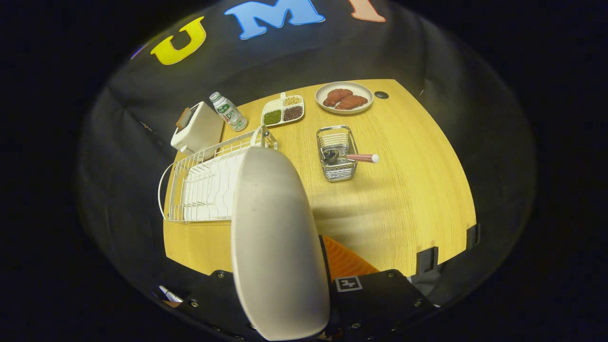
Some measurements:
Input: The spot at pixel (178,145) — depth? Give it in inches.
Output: approx. 14.3 in
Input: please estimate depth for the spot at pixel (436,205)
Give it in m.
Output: approx. 0.274 m
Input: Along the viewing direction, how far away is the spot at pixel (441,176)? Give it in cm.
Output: approx. 29.5 cm
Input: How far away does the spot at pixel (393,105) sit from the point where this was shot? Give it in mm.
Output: approx. 415 mm
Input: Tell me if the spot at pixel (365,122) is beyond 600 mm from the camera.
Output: no
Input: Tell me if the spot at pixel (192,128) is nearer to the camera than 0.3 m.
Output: no
